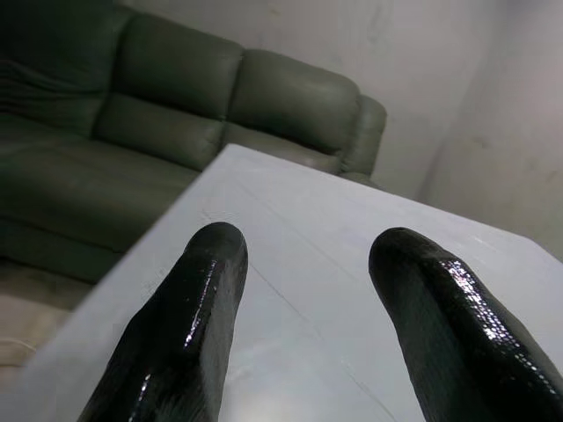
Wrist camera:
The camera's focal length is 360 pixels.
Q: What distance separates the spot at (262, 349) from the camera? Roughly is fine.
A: 264mm.
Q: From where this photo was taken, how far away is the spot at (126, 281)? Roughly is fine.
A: 284mm.
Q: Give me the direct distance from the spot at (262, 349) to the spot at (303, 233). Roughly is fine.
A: 236mm.
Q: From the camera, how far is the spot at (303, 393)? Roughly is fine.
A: 239mm.
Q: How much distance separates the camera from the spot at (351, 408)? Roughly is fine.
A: 240mm.
